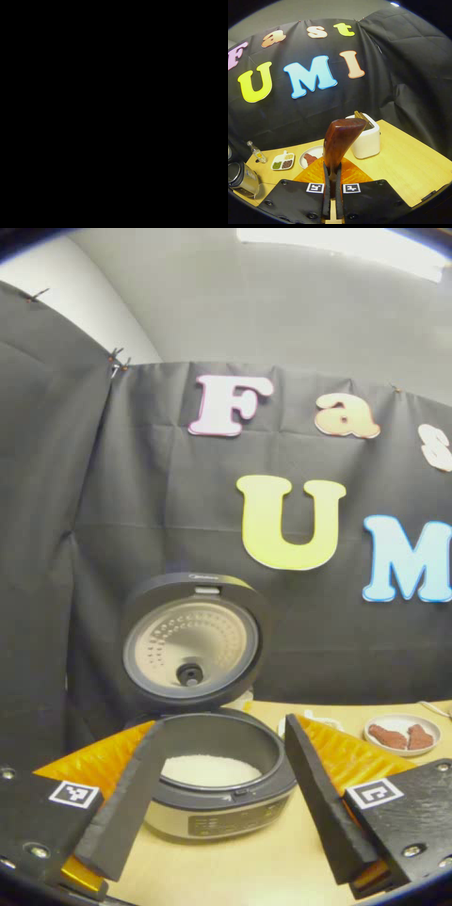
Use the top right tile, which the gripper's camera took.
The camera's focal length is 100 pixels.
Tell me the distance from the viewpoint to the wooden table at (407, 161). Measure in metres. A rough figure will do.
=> ~0.29 metres
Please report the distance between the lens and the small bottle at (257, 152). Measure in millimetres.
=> ~407 millimetres
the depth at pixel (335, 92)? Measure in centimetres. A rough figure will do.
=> ~76 centimetres
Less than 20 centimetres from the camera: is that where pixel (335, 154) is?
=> Yes
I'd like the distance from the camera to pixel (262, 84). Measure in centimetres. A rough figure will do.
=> ~56 centimetres
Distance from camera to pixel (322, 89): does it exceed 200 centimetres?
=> No
